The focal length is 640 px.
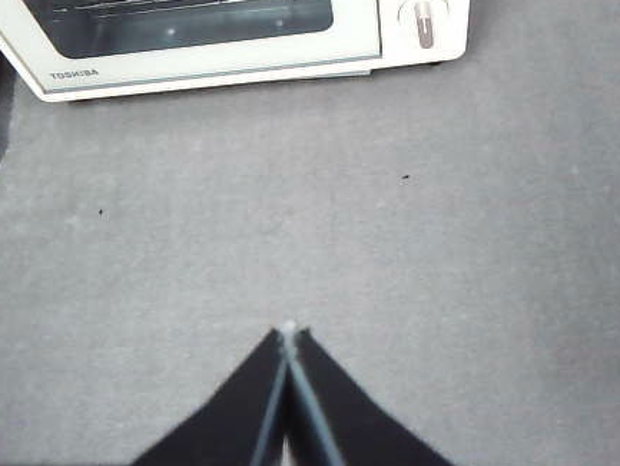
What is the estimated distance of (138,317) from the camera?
47.3cm

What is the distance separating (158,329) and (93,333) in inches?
1.92

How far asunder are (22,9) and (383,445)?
471mm

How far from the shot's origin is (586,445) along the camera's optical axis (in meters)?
0.396

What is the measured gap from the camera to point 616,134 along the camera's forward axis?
49.5 centimetres

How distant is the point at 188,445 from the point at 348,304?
0.376 metres

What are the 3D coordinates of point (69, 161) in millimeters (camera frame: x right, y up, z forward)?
(-206, 61, 547)

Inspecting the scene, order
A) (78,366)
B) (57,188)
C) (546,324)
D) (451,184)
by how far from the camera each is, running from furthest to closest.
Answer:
(57,188) → (451,184) → (78,366) → (546,324)

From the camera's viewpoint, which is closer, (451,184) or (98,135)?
(451,184)

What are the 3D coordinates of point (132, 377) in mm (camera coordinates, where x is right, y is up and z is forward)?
(-124, -101, 452)

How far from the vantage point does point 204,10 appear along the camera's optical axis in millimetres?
491

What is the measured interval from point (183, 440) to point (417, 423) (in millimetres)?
351

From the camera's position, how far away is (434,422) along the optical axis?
0.413 m

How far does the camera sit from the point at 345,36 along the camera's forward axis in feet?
1.615

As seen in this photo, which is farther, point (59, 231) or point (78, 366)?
point (59, 231)

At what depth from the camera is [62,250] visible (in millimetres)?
508

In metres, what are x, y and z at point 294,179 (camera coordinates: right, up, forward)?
(-0.013, 0.042, 0.512)

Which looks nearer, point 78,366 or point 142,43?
point 78,366

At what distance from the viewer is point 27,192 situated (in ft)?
1.761

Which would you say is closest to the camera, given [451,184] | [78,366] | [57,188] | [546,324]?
[546,324]

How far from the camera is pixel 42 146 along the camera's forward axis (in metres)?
0.557

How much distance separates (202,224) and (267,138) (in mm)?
93

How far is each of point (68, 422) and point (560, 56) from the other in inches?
18.55
